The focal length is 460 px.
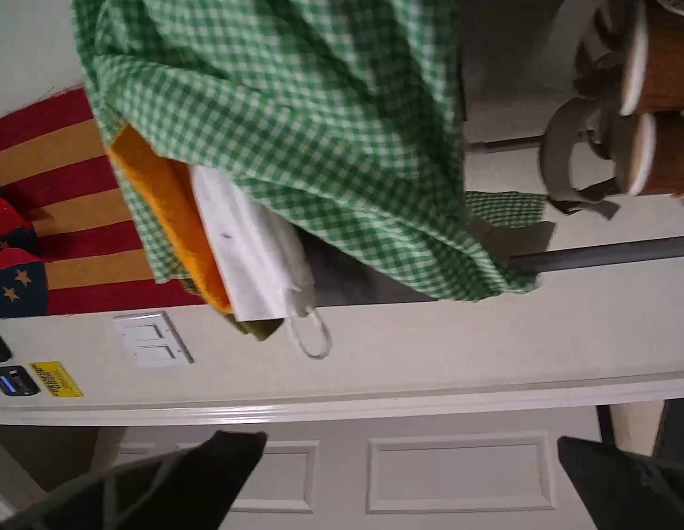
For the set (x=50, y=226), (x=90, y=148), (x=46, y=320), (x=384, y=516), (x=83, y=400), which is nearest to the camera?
(x=90, y=148)

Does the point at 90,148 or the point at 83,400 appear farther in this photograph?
the point at 83,400

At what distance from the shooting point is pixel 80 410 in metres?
0.989

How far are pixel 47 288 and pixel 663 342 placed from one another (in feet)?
3.341

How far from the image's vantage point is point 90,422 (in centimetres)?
101.2

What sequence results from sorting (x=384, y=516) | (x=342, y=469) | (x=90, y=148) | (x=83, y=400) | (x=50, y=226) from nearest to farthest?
(x=90, y=148)
(x=50, y=226)
(x=83, y=400)
(x=384, y=516)
(x=342, y=469)

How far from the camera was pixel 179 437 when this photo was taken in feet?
5.746

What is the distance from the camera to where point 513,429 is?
1.379m

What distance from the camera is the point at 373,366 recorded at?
74.6cm

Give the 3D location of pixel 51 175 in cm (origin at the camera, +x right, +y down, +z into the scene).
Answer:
(-42.5, -13.6, 67.7)

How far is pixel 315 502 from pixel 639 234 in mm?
1301

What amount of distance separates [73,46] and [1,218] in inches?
12.42

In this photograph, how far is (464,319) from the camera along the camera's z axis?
661mm

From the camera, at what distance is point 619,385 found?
647 mm

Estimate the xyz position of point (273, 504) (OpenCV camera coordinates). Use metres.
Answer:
(-0.248, 0.802, 1.477)

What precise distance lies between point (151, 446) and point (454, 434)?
1195mm

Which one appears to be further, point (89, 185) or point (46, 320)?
point (46, 320)

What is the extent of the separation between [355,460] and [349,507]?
0.523ft

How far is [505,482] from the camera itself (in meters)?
1.285

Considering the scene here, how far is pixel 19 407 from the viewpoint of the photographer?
105.2 cm

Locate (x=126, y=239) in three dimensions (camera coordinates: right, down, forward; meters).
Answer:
(-0.322, -0.041, 0.705)

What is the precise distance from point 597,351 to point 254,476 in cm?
132.8

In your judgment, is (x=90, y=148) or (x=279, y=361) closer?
(x=90, y=148)
